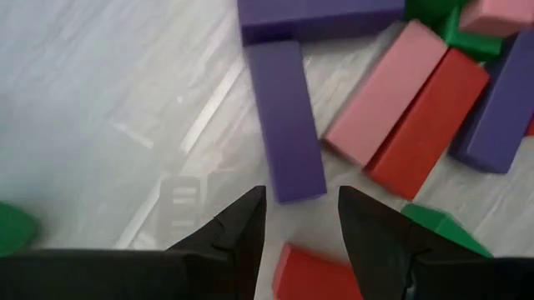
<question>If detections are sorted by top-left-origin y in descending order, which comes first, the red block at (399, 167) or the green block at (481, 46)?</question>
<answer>The red block.</answer>
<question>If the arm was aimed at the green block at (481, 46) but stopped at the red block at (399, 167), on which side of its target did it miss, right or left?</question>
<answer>Left.</answer>
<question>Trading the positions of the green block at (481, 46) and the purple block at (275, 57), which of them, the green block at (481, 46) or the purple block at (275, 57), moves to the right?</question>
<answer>The purple block.</answer>
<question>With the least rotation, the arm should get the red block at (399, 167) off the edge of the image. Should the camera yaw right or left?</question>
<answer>Left.</answer>
